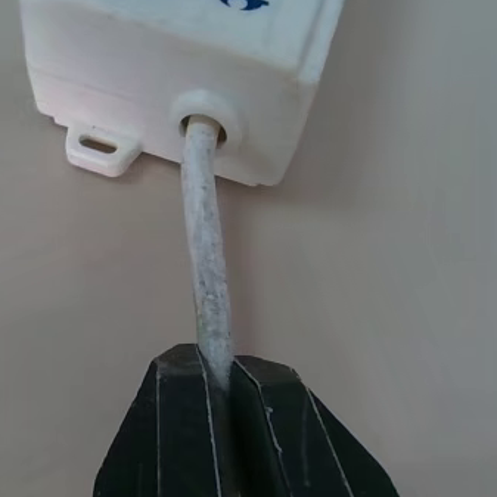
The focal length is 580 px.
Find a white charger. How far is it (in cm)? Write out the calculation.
Pixel: (137, 44)
Edges: (30, 72), (320, 72)
Size in pixels = 320 − 30 = 290 px
Physical size ≈ 5.9 cm
Distance from the camera = focal length × physical size / size in pixels = 580 × 5.9 / 290 = 11.8 cm
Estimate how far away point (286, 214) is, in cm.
14.5
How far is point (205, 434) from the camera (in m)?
0.068
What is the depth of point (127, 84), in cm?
11.5
